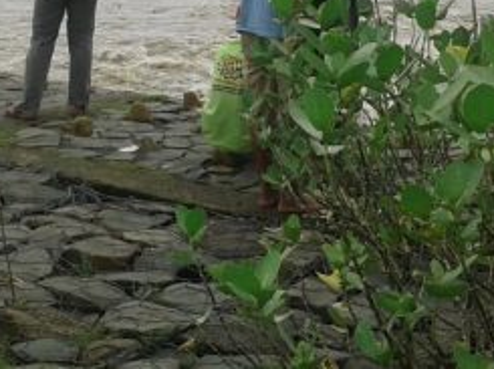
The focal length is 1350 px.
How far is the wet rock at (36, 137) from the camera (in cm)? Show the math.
Edges: (17, 137), (61, 137)
True size ≈ 23.0 cm
Size in pixels = 61 - 17 = 44 px
Depth = focal length * true size / size in pixels = 1350 * 23.0 / 44 = 705.7 cm
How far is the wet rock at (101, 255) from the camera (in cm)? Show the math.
Edges: (62, 253), (139, 253)
True size ≈ 27.3 cm
Size in pixels = 139 - 62 = 77 px
Depth = focal length * true size / size in pixels = 1350 * 27.3 / 77 = 478.6 cm
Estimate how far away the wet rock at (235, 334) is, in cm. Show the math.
Edges: (191, 334), (273, 334)
True size ≈ 23.5 cm
Size in pixels = 273 - 191 = 82 px
Depth = focal length * true size / size in pixels = 1350 * 23.5 / 82 = 386.9 cm
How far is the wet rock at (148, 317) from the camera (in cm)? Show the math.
Edges: (104, 314), (194, 324)
True size ≈ 27.8 cm
Size in pixels = sqrt((194 - 104)^2 + (324 - 314)^2) = 91 px
Depth = focal length * true size / size in pixels = 1350 * 27.8 / 91 = 412.4 cm
